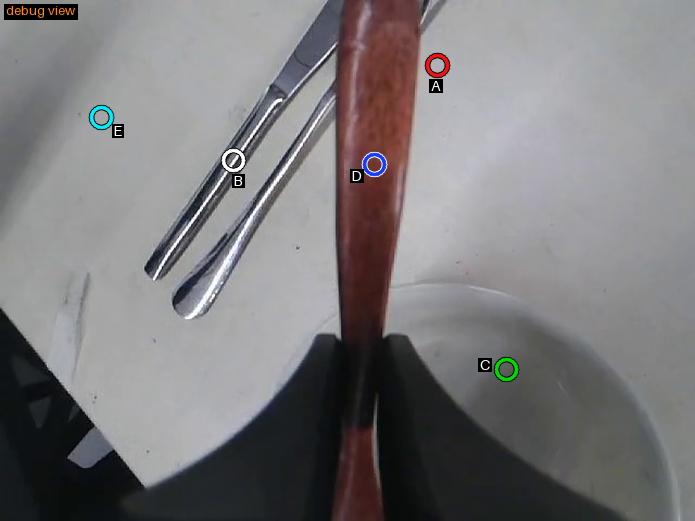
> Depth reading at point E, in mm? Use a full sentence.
The camera's distance to point E comes out to 280 millimeters.
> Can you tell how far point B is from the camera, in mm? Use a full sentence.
The estimated depth of point B from the camera is 255 millimeters.
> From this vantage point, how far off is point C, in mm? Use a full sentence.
Looking through the camera, point C is about 217 millimeters away.
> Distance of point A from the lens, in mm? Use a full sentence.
From the lens, point A is about 230 millimeters away.
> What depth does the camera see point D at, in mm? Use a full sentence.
The camera's distance to point D comes out to 105 millimeters.
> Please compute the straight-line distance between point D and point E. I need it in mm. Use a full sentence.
Measured in 3D, the distance from point D to point E is 225 millimeters.
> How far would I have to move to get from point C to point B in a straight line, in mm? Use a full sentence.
From point C to point B it is 153 millimeters.
